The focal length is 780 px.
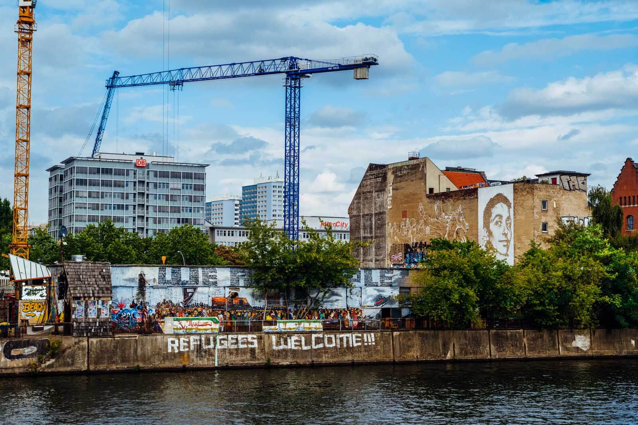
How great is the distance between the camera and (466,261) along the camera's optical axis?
251 ft

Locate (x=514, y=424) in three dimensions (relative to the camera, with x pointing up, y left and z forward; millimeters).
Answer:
(-12814, -11815, 47156)

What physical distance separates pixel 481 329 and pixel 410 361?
864cm

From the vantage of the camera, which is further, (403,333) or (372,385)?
(403,333)

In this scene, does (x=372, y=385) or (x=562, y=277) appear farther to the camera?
(x=562, y=277)

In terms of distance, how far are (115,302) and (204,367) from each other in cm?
1065

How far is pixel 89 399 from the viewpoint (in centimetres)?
5178

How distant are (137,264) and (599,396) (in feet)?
133

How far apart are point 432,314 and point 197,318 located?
73.9ft

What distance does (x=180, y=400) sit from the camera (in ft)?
172

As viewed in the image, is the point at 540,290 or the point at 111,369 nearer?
the point at 111,369

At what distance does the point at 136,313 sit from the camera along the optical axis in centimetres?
7050

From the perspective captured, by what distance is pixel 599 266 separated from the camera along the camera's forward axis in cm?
7956

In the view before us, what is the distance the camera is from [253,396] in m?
54.0

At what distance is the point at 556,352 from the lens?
78000mm

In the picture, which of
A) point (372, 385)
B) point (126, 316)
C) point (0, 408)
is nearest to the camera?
point (0, 408)

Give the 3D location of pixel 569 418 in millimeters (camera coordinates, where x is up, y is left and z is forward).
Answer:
(-12841, -15615, 48719)

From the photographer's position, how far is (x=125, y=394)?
53500 millimetres

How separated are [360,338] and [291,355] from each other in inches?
267

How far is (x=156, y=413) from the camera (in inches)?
1898

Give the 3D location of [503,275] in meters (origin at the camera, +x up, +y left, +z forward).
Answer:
(-6.39, -18.67, 79.19)

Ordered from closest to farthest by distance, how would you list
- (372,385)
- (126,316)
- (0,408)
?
(0,408) → (372,385) → (126,316)

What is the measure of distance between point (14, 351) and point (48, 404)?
12.3m
